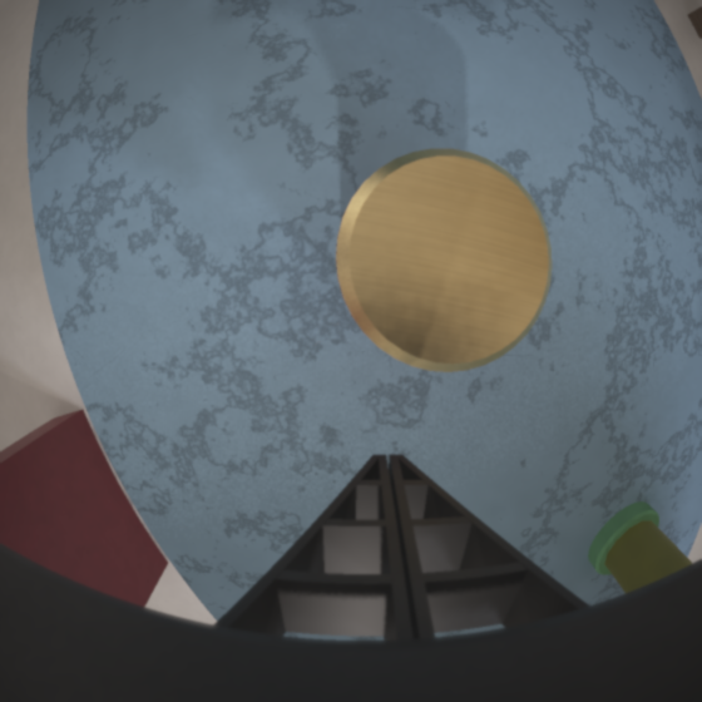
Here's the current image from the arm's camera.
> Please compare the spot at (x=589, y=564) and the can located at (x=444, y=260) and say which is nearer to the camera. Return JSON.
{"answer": "can located at (x=444, y=260)"}
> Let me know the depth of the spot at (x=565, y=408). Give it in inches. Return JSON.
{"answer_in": 9.2}
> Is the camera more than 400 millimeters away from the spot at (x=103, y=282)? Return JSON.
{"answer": false}
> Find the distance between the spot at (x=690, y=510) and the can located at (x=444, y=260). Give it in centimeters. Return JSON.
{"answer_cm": 49.7}
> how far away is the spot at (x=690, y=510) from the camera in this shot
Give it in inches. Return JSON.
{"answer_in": 10.8}
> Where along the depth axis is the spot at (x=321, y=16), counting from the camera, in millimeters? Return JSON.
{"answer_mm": 168}
